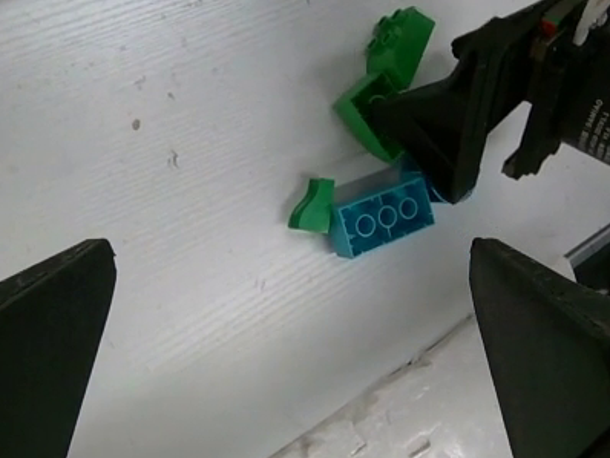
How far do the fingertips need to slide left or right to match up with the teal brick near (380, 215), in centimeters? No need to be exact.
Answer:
right 5 centimetres
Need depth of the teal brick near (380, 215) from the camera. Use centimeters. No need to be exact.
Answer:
37 centimetres
